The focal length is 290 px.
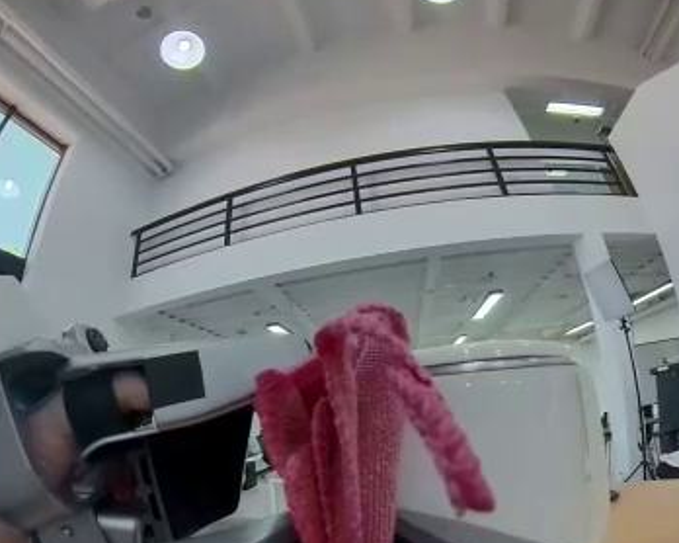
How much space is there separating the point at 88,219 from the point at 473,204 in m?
4.440

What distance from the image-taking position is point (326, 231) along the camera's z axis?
9.839 feet

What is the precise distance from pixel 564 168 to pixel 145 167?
5652 mm

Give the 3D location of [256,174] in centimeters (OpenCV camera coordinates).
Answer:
(-105.5, -127.5, 390.6)

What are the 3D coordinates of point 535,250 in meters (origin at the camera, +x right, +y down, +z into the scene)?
(2.289, -0.357, 3.211)

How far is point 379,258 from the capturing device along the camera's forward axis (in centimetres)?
285.6

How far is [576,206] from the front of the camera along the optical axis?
8.407ft

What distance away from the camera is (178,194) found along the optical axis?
420.7cm

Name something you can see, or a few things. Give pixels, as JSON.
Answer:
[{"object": "cloth", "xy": [346, 493]}]

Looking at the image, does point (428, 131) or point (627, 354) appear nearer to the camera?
point (627, 354)

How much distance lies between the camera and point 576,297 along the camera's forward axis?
4.512 m

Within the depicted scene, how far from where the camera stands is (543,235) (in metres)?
2.535

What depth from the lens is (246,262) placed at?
3.097m

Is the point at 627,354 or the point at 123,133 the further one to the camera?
the point at 123,133

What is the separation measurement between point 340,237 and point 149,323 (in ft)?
10.191

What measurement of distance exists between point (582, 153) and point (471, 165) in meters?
1.499

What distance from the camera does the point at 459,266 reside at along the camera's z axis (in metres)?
3.540

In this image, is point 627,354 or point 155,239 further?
point 155,239
